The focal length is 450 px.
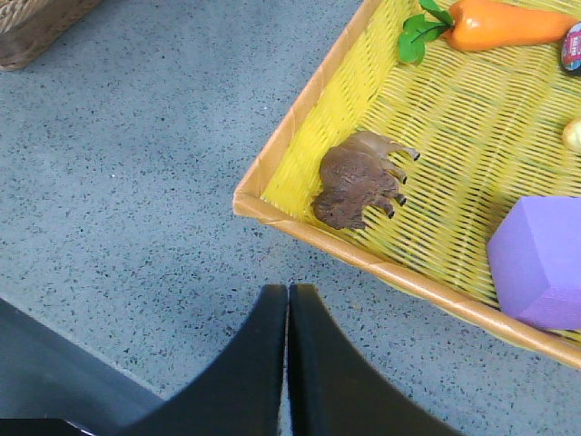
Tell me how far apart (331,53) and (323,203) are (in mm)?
99

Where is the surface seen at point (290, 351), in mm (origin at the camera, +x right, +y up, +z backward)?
(1, -31, -96)

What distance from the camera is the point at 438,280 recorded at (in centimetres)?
29.3

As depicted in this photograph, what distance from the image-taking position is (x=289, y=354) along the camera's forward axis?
0.099 m

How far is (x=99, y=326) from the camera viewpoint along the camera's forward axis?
0.282 meters

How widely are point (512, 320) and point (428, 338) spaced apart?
0.077m

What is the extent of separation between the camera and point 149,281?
0.973 ft

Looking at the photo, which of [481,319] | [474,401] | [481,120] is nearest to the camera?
[481,319]

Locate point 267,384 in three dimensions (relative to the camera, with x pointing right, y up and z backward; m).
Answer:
(-0.003, -0.027, -0.070)

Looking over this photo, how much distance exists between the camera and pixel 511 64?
0.404 metres

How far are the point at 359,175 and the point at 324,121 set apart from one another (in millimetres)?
44

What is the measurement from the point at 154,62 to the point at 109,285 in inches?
7.87

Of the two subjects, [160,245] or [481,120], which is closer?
[160,245]

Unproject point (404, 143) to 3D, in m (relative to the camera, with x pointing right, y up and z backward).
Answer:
(0.092, 0.050, -0.351)

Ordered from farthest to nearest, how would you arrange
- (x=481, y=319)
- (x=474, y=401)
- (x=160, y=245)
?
(x=160, y=245) → (x=474, y=401) → (x=481, y=319)

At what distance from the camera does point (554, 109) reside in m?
0.380

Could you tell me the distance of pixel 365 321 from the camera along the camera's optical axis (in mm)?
289

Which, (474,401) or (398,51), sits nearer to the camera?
(474,401)

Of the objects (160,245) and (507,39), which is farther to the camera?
(507,39)

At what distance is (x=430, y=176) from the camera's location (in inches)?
13.27

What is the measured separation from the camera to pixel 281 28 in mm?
417

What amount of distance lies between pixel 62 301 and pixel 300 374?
0.256m

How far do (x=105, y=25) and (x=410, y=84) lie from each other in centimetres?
27.7
